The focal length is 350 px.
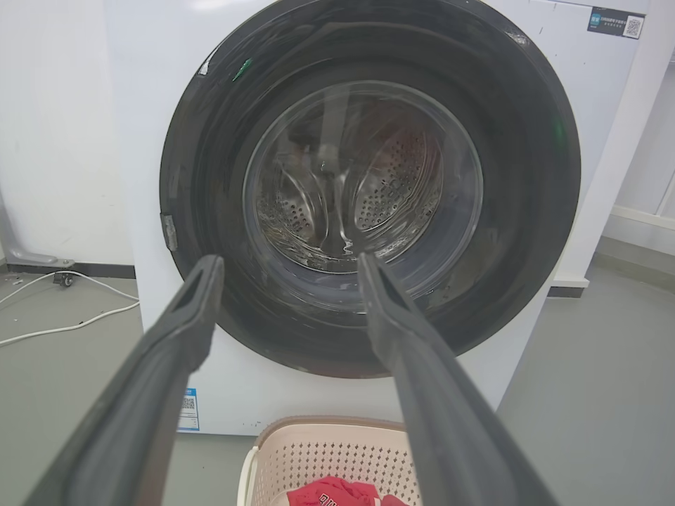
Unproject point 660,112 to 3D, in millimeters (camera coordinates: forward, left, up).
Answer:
(1501, -1340, 586)

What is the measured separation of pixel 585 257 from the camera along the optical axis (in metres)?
1.265

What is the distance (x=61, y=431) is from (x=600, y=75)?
3.340 ft

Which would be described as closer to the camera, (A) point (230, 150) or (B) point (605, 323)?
(A) point (230, 150)

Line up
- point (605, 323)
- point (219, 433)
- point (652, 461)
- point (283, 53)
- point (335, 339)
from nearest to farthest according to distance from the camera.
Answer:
point (283, 53)
point (335, 339)
point (219, 433)
point (652, 461)
point (605, 323)

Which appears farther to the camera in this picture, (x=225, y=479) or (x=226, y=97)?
(x=225, y=479)

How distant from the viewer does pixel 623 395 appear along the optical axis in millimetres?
904

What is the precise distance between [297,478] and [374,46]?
0.626 meters

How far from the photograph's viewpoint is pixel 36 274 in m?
1.044

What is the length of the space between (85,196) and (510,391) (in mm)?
1290

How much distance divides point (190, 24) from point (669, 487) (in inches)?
43.62

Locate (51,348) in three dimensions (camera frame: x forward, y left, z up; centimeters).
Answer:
(79.0, 72.2, -24.4)

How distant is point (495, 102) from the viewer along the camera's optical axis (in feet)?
1.252

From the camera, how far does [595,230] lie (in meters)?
1.222

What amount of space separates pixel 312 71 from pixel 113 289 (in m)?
1.003

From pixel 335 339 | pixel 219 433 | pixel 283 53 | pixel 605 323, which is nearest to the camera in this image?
pixel 283 53

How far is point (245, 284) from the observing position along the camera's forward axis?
0.466 m

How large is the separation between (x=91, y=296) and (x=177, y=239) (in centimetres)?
82.0

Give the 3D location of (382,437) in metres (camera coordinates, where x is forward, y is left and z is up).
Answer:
(0.569, -0.069, -0.296)

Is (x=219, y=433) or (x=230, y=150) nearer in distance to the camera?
(x=230, y=150)

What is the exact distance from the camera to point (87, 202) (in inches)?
38.50

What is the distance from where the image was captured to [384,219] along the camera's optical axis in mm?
530

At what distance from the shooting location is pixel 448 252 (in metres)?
0.506
